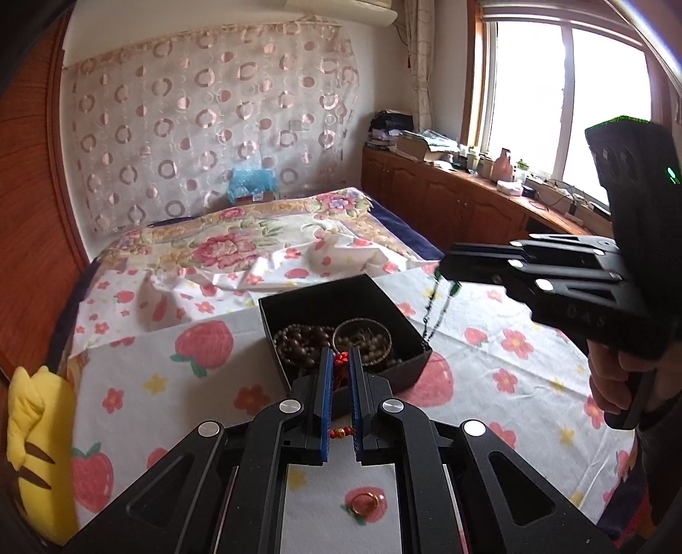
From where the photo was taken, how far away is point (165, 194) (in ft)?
4.985

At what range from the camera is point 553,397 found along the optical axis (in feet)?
0.728

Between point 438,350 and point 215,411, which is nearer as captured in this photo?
point 215,411

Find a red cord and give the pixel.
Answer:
[341,362]

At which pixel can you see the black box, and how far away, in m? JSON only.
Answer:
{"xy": [409, 327], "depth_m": 0.241}

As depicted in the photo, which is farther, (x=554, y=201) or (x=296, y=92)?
(x=296, y=92)

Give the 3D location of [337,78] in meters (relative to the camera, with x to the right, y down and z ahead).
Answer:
(-0.027, -1.640, 1.545)

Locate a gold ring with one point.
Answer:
(367, 503)

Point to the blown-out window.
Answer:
(567,106)

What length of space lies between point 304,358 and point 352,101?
85.23 inches

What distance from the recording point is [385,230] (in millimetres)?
1152

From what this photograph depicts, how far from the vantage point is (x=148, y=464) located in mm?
150

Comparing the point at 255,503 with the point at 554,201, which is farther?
the point at 554,201

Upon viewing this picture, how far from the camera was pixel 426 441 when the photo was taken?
0.062 m

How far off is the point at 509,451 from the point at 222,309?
0.697 metres

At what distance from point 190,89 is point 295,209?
1.241 meters

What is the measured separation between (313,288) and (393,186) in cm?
181.6

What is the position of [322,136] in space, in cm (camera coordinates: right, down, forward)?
(-14.7, -119.9, 180.2)

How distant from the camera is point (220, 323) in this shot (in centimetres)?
30.2

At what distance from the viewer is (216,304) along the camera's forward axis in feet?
2.176

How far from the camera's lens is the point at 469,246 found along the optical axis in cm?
15.3
